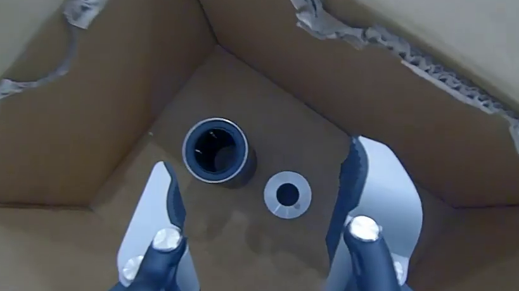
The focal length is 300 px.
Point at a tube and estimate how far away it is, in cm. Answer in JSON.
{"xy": [216, 152], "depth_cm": 26.9}
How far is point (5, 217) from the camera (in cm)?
20.1
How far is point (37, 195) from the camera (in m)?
0.235
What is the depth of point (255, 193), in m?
0.291
